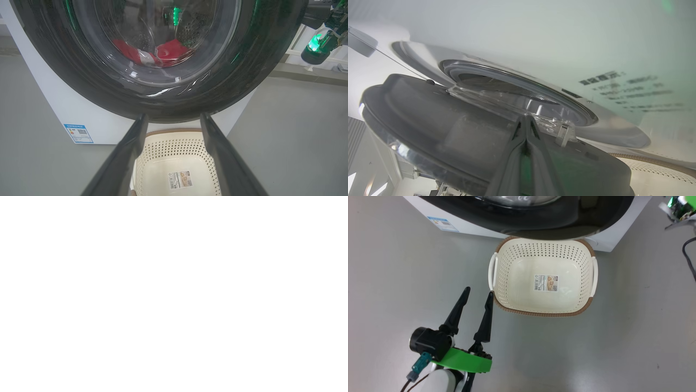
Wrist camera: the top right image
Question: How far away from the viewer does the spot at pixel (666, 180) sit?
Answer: 35.8 centimeters

